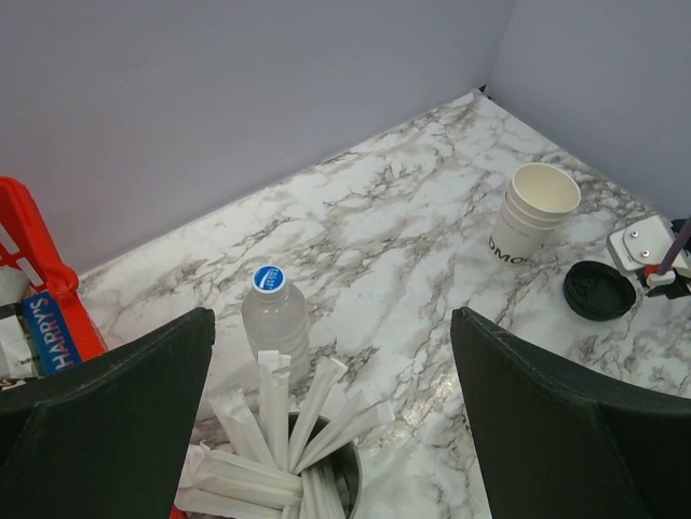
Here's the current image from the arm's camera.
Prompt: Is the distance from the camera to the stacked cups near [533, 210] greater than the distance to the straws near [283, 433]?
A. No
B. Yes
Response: B. Yes

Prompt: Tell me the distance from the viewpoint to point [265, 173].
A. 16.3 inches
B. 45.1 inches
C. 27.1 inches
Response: C. 27.1 inches

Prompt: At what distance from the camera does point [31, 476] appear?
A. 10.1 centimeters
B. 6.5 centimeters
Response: B. 6.5 centimeters

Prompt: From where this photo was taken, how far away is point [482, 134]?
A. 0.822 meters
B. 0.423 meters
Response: A. 0.822 meters

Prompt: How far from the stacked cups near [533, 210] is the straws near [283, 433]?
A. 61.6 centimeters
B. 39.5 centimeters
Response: B. 39.5 centimeters

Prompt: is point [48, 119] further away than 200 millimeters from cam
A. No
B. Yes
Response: B. Yes

